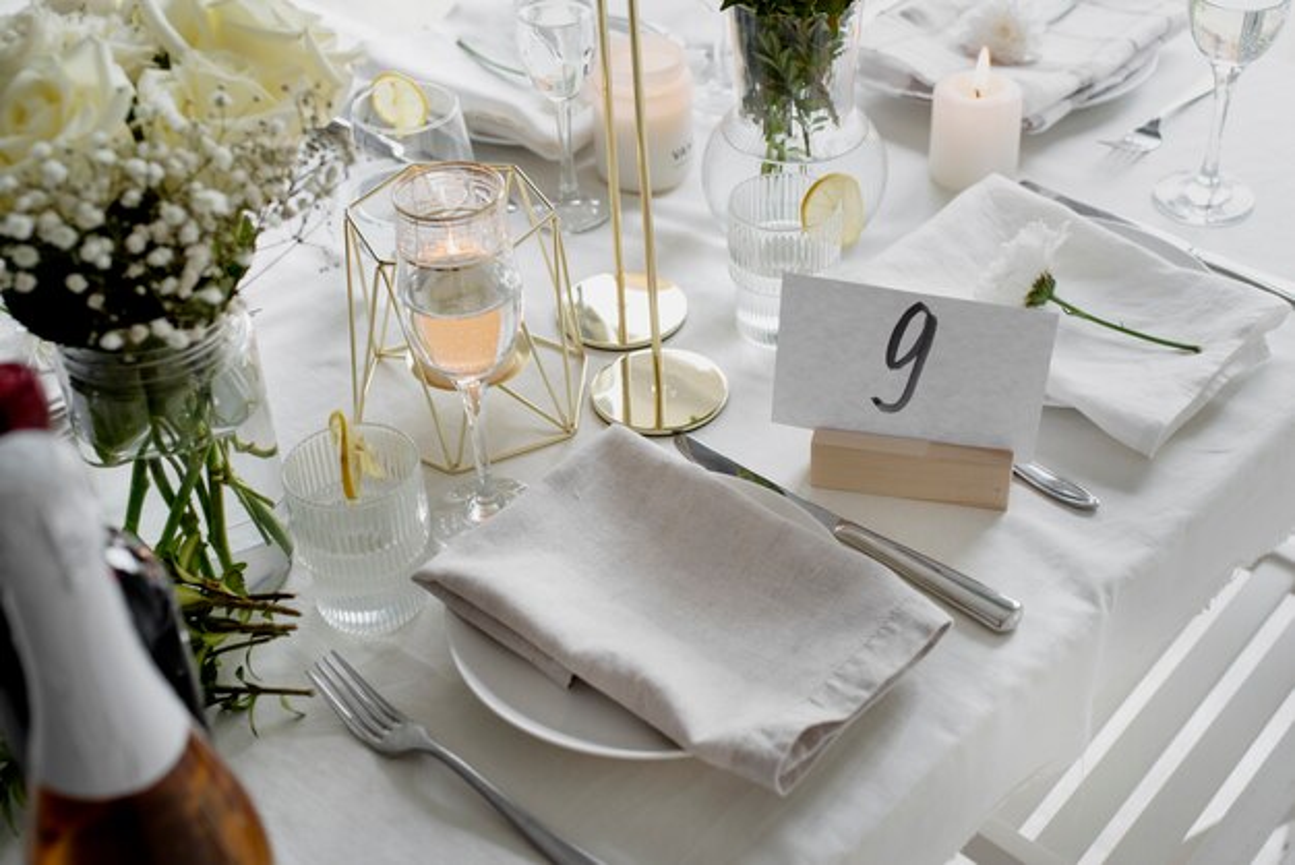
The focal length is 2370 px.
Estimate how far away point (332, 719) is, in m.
1.083
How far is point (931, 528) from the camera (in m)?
1.164
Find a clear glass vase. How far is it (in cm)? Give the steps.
Pixel: (187, 452)
Endpoints: (129, 352), (265, 590)
Apparent size = sqrt((265 - 129)**2 + (590 - 352)**2) = 274 px
True size ~ 12.5 cm
Depth = focal length * true size / apparent size = 2370 * 12.5 / 274 = 108.1 cm
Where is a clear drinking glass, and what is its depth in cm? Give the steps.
Pixel: (458, 303)
Endpoints: (445, 162), (478, 522)
Apparent size = sqrt((478 - 445)**2 + (522 - 162)**2) = 362 px
True size ~ 17.1 cm
Depth = focal length * true size / apparent size = 2370 * 17.1 / 362 = 112.0 cm
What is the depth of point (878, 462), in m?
1.173
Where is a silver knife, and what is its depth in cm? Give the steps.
Pixel: (882, 547)
Endpoints: (675, 439), (1018, 621)
Apparent size = sqrt((1018 - 675)**2 + (621 - 439)**2) = 388 px
True size ~ 18.4 cm
Depth = focal length * true size / apparent size = 2370 * 18.4 / 388 = 112.4 cm
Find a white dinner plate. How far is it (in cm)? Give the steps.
Pixel: (578, 700)
Endpoints: (503, 717), (818, 526)
Apparent size = sqrt((818 - 503)**2 + (717 - 526)**2) = 368 px
True size ~ 16.3 cm
Depth = focal length * true size / apparent size = 2370 * 16.3 / 368 = 105.0 cm
